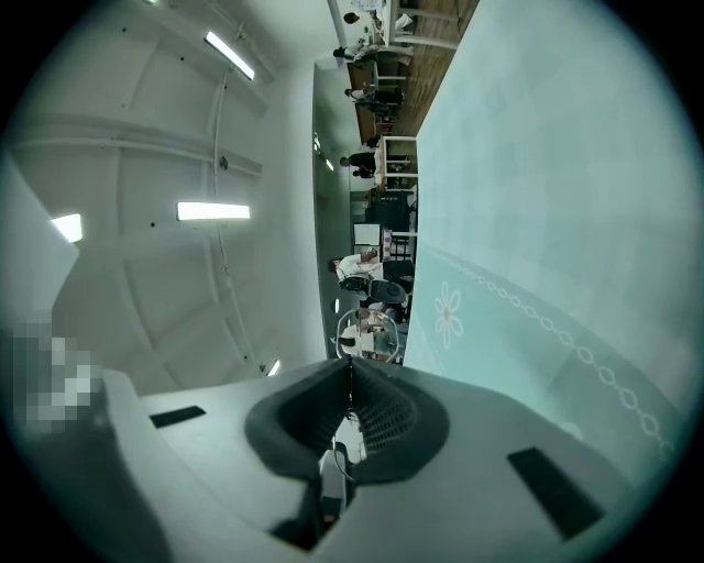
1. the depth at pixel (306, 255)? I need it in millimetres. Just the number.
3611
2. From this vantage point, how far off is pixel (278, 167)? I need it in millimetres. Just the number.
3026
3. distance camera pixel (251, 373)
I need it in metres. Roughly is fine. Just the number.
3.30
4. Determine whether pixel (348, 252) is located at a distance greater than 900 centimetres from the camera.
No.
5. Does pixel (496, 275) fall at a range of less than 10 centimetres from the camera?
No.
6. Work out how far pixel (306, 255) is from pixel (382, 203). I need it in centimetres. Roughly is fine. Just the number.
194
